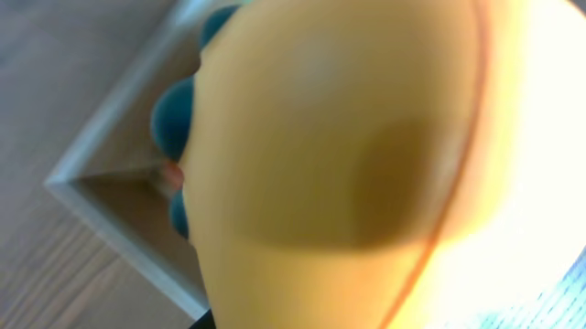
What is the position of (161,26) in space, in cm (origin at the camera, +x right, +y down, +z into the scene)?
(-12.9, -13.4, 28.4)

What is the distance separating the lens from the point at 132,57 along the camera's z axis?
0.285 m

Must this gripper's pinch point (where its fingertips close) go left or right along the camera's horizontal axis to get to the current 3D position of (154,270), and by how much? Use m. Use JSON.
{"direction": "left", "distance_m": 0.085}

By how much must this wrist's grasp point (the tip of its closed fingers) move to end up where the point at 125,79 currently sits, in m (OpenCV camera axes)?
(-0.163, -0.117, 0.190)

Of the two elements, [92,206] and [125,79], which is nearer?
[92,206]

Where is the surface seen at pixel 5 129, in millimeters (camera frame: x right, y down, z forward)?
(-289, -36, 294)

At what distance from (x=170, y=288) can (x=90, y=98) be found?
0.713 ft

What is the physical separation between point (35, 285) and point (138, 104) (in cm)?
23.5

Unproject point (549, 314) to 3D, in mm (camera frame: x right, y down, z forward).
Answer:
(210, 124, 243)

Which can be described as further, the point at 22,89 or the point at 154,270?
the point at 22,89

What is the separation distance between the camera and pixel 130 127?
20.4 centimetres

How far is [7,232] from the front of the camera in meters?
0.290

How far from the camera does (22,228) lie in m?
0.289

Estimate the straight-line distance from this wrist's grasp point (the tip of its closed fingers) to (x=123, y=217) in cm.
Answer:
15.8

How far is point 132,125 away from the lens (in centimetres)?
20.4

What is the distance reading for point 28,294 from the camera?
0.286m

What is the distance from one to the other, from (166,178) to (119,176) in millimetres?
43

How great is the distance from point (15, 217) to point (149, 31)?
0.740 feet

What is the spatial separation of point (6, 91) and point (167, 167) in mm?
187

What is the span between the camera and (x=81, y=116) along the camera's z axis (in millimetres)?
288

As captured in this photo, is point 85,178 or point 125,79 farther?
point 125,79

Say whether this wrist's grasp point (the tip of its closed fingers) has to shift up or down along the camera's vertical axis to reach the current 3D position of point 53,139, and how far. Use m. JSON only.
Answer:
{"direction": "up", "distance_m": 0.059}

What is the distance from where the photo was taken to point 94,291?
28.1cm

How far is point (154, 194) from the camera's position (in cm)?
26.6

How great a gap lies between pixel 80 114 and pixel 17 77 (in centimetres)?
7.8
